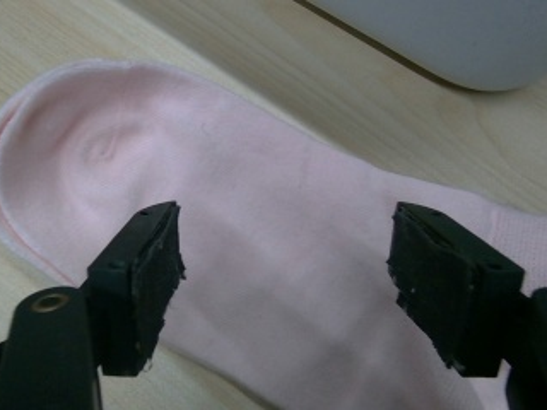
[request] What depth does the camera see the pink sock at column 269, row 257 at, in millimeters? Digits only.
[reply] 124
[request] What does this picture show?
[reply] It shows a close-up view from a gripper over a pink sock on a pale wood-grain surface, with part of a smooth grey object at the top right.
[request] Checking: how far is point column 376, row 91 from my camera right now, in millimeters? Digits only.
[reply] 144
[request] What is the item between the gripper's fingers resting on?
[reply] A light wooden surface
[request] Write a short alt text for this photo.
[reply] A pale pink sock lies on a light wooden surface between two black gripper fingers.
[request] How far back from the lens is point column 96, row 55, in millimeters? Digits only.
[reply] 144
